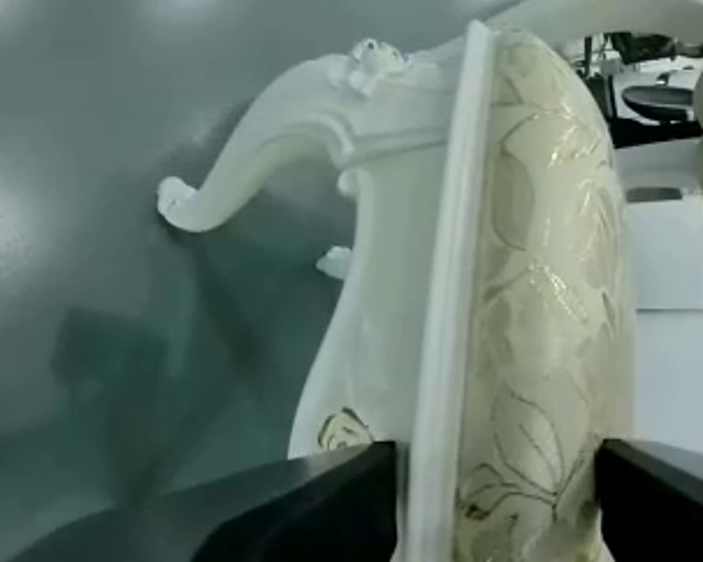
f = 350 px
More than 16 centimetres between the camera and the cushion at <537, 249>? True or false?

false

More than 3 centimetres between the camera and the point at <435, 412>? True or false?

true

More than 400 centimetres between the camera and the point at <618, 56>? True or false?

false

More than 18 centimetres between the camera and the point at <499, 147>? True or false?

false

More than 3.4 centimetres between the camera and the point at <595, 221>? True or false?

true

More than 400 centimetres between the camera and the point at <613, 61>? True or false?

false

